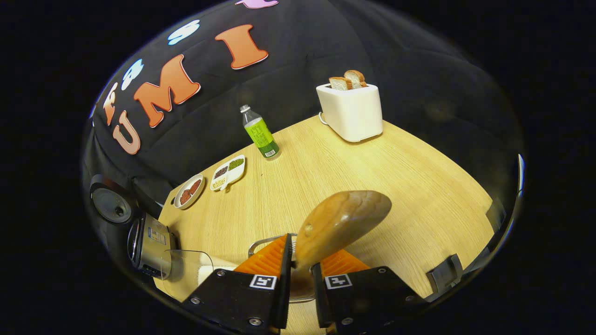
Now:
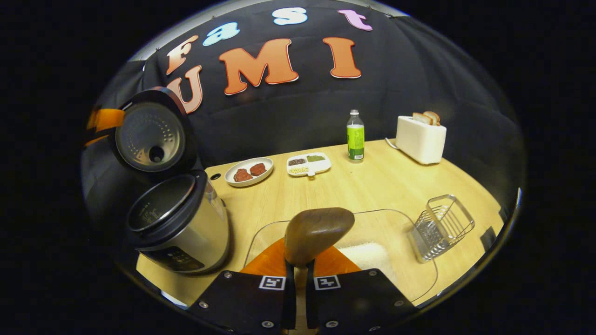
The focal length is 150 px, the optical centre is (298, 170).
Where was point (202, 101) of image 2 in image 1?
[140, 139]
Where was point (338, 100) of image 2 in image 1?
[248, 91]
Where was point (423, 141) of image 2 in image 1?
[343, 113]
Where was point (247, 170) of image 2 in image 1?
[189, 190]
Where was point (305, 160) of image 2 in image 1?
[227, 168]
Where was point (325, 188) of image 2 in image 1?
[234, 201]
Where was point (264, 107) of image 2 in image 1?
[184, 125]
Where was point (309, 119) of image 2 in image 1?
[228, 121]
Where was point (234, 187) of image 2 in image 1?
[181, 210]
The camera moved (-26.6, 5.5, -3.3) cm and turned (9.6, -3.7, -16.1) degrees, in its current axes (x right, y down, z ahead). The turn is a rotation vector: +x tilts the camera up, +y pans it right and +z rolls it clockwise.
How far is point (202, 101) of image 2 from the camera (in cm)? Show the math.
Match in image 1: (140, 139)
Lens distortion: too large to triangulate
Estimated depth ≈ 54.3 cm
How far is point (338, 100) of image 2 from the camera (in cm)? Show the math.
Match in image 1: (248, 91)
Lens distortion: too large to triangulate
Estimated depth ≈ 63.2 cm
